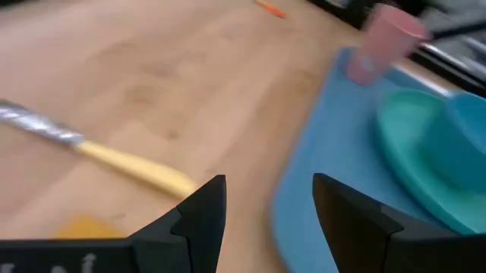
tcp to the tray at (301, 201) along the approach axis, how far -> 11.6 cm.
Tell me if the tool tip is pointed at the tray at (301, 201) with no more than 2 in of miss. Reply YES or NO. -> NO.
